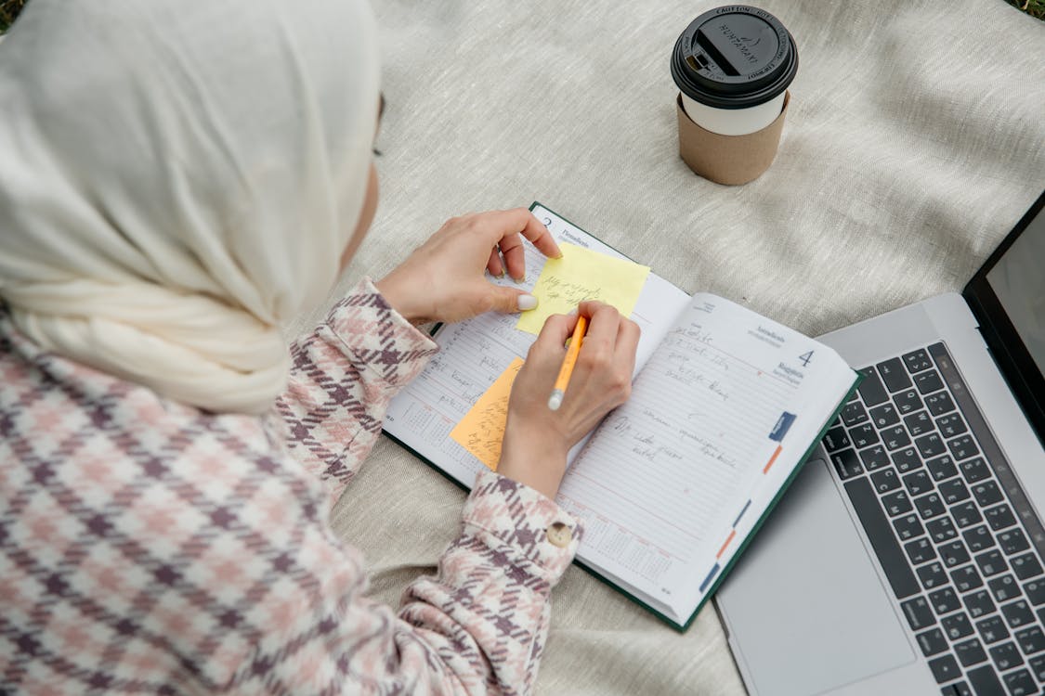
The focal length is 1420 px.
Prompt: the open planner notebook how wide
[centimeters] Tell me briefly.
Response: I'd say 26.6 cm.

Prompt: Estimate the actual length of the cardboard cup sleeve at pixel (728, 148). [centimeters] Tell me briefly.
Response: 7.4 cm.

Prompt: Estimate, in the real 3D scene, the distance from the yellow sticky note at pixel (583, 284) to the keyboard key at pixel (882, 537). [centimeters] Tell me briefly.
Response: About 29.1 cm, straight-line.

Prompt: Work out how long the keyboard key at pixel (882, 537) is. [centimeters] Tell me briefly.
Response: Roughly 8.6 cm.

